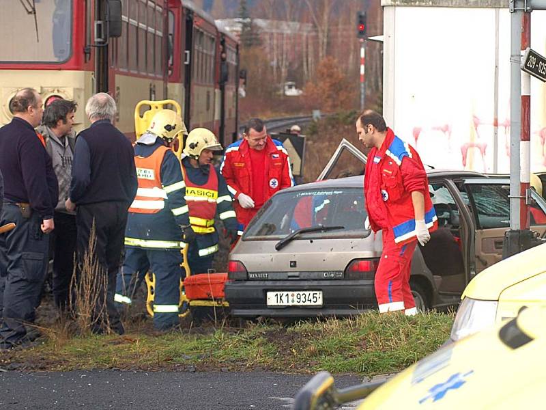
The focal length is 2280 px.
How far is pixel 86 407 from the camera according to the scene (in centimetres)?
1259

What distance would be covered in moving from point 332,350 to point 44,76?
30.3ft

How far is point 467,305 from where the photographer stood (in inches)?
357

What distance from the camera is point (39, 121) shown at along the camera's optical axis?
1662 centimetres

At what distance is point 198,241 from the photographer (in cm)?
1980

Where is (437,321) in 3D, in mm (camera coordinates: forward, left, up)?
(15281, -1098, -778)

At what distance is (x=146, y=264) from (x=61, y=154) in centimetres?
144

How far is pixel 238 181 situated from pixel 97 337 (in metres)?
5.75

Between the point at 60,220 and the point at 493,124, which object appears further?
the point at 493,124

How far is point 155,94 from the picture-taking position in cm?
3366

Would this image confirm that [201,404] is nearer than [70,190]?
Yes

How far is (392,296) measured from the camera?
15969mm

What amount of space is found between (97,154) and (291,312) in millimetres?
1878

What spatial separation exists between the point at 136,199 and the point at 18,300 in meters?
1.97

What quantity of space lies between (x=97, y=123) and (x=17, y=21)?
6.63m

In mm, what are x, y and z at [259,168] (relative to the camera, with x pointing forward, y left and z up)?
(22031, 135, 352)

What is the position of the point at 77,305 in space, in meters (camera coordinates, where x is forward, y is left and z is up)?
(16.92, 1.45, -0.75)

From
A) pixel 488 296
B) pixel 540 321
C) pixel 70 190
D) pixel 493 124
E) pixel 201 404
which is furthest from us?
pixel 493 124

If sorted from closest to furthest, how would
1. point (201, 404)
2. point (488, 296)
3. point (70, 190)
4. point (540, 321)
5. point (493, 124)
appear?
point (540, 321) < point (488, 296) < point (201, 404) < point (70, 190) < point (493, 124)

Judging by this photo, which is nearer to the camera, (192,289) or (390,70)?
(192,289)

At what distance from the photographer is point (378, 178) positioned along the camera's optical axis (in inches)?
640

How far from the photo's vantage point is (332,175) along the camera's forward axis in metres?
41.7

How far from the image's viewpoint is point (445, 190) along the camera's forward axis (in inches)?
728
